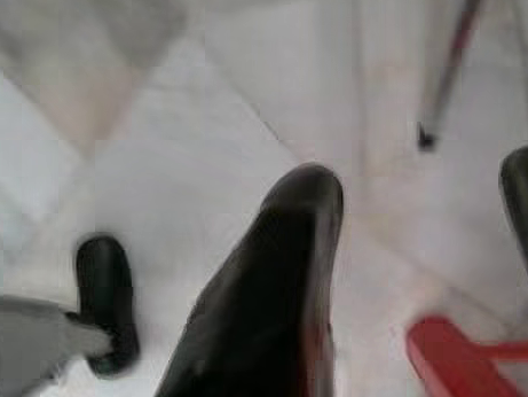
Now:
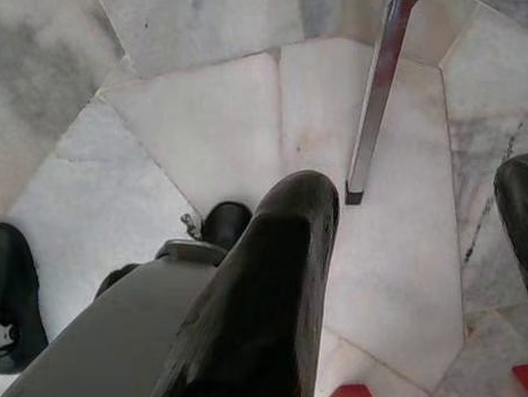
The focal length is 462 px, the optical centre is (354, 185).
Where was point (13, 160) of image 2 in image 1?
[109, 87]
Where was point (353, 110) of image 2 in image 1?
[428, 38]
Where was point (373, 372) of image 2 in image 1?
[454, 301]
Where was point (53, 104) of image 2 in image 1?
[145, 35]
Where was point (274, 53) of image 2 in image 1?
out of view
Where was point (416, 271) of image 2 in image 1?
[493, 201]
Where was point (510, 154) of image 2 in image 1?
out of view
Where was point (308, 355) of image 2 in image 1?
on the gripper
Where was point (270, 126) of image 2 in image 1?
[347, 54]
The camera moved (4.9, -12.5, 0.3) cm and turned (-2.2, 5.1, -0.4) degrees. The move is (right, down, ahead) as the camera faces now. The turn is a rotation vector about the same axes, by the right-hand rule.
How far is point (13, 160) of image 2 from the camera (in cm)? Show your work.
Same point in image 1: (109, 87)
Lens distortion: too large to triangulate
Depth ≈ 57.5 cm
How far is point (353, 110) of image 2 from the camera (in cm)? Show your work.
Same point in image 1: (428, 38)
Lens distortion: small
With the camera's turn undone = (428, 38) rotated by (2.2, -5.1, 0.4) degrees = (388, 20)
Shift in y = 20 − 110 = -90 px
Pixels from centre = 20 − 185 = -165 px
Depth = (focal length × move down − pixels from centre × move ahead) ÷ shift = (462 × (-12.5) − (-165) × 0.3) ÷ (-90) = (-5775 − (-49.5)) ÷ (-90) = -5725.5 ÷ (-90) = 63.6 cm
